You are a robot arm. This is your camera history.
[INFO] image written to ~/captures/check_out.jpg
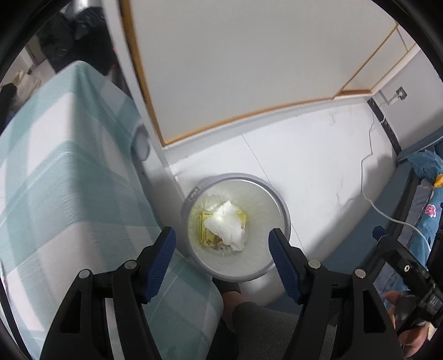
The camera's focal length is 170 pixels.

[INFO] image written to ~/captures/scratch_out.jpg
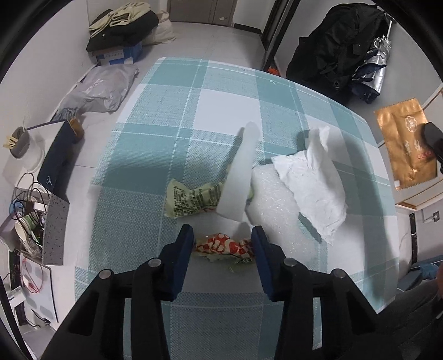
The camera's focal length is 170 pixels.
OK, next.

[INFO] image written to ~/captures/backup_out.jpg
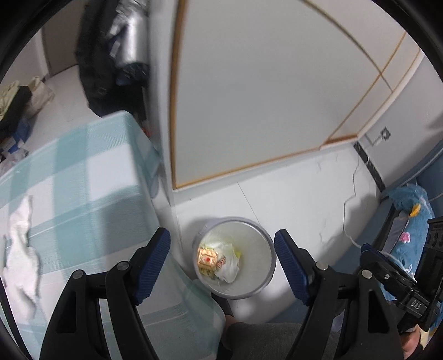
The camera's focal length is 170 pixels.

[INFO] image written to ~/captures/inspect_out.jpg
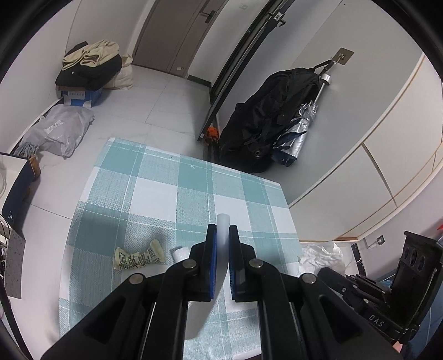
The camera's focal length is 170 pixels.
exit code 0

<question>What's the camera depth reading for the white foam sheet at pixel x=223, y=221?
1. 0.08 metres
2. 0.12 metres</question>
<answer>2</answer>
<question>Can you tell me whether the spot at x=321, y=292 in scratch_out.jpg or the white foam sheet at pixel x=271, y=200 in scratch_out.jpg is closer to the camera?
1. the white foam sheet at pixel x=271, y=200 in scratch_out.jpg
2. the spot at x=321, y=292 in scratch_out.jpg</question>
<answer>2</answer>
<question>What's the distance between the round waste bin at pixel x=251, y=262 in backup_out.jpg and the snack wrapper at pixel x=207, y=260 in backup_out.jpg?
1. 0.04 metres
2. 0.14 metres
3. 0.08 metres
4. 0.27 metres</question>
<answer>2</answer>
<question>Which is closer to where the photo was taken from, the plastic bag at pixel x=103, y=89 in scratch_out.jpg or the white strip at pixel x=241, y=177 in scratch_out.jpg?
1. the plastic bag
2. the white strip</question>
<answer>2</answer>
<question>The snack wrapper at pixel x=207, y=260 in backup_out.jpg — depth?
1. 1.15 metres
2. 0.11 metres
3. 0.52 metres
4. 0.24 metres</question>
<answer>3</answer>
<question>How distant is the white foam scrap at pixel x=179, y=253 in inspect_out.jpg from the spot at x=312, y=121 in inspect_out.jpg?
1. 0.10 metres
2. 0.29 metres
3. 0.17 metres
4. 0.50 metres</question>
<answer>4</answer>
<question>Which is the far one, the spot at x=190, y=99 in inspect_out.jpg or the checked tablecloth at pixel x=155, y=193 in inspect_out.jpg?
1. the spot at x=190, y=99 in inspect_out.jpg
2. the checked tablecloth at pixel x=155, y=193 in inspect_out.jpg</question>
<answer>1</answer>
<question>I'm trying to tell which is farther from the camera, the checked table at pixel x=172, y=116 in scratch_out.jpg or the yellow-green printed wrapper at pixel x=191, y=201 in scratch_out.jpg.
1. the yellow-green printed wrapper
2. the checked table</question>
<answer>2</answer>
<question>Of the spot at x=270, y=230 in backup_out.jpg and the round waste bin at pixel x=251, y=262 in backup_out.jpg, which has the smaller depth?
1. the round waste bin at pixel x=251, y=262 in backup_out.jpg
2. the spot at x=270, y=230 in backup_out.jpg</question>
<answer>1</answer>
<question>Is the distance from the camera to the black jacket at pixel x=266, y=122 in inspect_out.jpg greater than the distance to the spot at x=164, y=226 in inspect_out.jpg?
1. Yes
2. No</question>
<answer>1</answer>
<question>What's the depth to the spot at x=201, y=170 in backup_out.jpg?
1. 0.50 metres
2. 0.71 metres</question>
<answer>1</answer>
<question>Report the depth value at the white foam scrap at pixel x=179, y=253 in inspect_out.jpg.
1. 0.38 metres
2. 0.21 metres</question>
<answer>2</answer>
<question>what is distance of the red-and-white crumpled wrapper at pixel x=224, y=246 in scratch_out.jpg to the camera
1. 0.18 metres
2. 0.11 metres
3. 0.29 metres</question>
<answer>2</answer>
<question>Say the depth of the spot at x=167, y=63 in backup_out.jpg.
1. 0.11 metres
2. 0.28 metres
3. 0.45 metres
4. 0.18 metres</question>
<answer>4</answer>
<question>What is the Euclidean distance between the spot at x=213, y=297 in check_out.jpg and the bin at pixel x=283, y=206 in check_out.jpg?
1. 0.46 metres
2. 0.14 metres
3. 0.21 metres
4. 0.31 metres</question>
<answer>3</answer>
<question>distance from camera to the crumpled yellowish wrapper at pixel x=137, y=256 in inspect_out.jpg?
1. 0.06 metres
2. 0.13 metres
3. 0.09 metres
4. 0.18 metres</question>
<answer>4</answer>
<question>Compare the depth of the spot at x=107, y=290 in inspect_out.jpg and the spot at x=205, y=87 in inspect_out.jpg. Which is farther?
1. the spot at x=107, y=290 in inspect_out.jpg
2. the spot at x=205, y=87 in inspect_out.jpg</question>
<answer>2</answer>
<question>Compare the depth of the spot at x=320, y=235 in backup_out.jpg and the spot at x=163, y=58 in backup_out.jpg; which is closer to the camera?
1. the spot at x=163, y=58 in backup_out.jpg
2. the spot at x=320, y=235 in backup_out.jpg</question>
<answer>1</answer>
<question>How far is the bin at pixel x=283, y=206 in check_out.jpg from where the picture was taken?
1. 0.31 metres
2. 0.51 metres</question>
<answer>1</answer>
